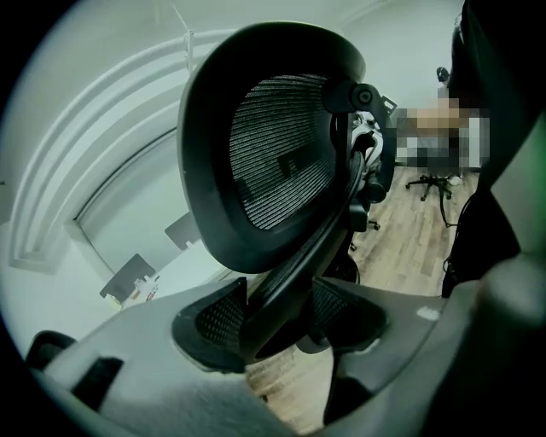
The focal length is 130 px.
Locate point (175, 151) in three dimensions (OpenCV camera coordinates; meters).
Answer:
(-0.948, -0.631, 0.966)

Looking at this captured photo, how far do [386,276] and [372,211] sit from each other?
2.852ft

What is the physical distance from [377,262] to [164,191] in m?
2.038

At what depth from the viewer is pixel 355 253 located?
1070mm

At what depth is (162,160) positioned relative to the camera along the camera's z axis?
920mm

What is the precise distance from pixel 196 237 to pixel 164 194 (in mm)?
562

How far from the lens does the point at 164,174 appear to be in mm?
961

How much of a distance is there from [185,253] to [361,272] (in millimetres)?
1457

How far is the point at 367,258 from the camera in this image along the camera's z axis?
3.205 ft

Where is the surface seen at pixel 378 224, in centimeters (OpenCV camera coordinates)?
(108.1, 6.8, 113.4)

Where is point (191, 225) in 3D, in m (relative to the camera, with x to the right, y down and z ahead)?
(-0.679, 0.067, 0.941)

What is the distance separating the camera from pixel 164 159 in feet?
3.043

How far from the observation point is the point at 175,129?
893 mm

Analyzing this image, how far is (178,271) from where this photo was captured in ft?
2.462

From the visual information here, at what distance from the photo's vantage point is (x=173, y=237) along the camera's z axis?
34.71 inches

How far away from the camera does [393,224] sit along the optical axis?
1.079 meters
